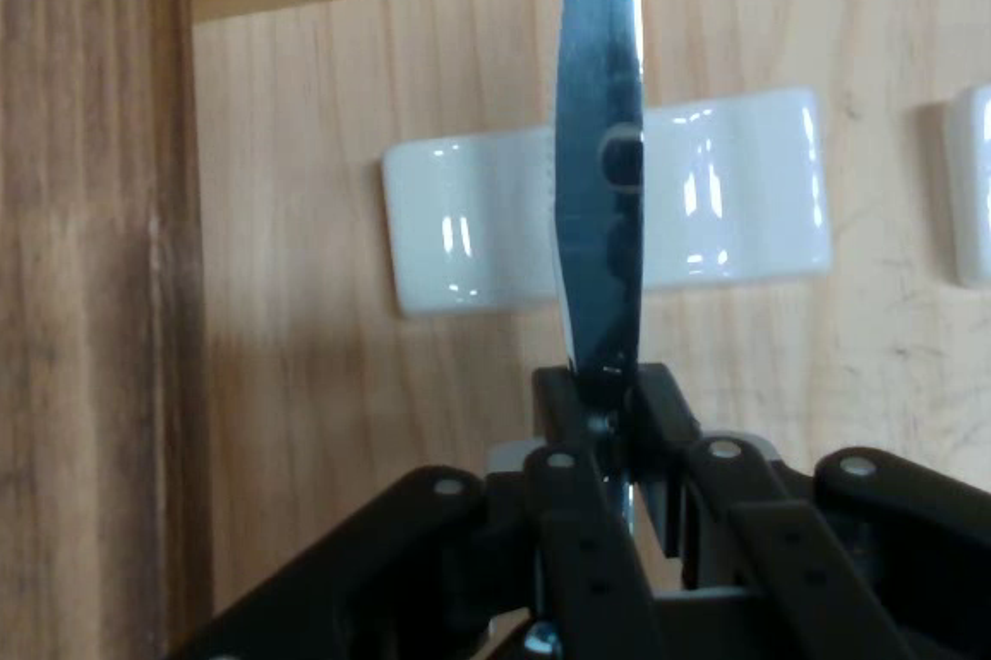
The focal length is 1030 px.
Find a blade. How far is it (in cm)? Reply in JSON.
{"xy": [600, 96], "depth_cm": 17.4}
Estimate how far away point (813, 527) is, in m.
0.118
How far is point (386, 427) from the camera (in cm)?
26.6
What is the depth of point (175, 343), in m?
0.172
